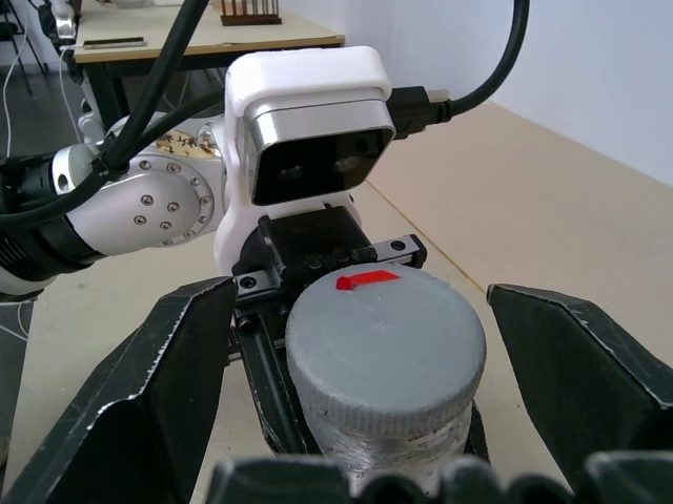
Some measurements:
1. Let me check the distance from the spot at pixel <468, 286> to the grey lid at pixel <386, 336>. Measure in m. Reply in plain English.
Roughly 0.330 metres in a straight line.
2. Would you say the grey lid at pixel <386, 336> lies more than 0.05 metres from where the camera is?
yes
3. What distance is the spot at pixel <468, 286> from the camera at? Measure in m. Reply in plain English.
0.403 metres from the camera.
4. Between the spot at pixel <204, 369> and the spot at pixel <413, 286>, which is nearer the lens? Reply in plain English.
Pretty sure it's the spot at pixel <204, 369>.
